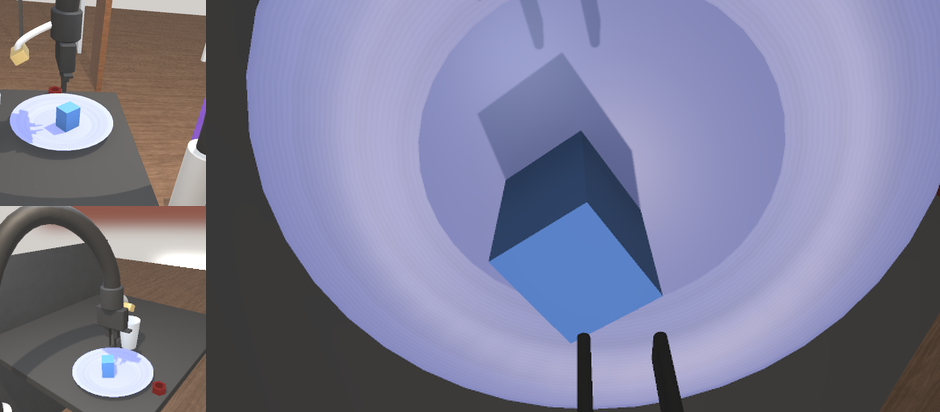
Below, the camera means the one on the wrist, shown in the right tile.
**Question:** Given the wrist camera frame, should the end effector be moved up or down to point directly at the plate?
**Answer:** up

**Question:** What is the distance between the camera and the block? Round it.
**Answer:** 16 centimeters

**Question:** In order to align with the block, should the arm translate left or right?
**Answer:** left

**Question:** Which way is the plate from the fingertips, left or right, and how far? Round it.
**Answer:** 3 centimeters to the right

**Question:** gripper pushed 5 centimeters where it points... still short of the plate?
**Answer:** yes

